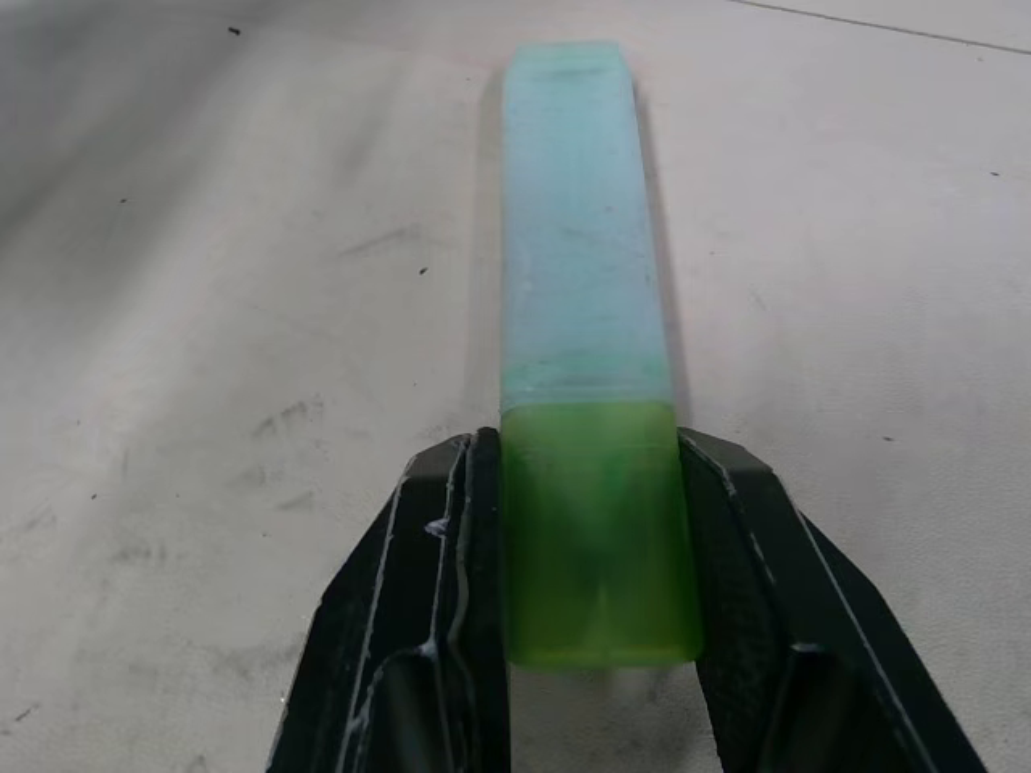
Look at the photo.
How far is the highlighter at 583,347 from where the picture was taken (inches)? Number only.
3.8
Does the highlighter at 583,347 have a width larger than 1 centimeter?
yes
